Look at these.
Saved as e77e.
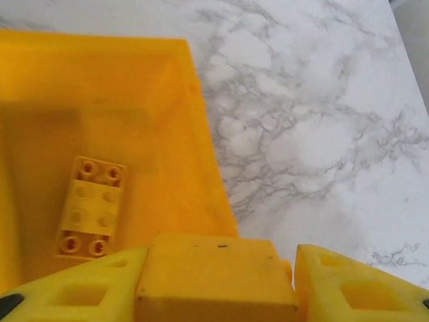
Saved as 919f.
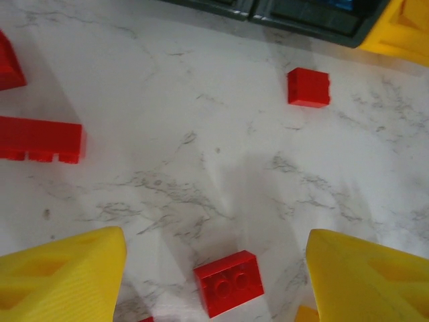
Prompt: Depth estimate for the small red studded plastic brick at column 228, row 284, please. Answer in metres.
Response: Maybe 0.198 m.

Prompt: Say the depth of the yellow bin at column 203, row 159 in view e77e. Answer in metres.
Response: 0.184 m, roughly.

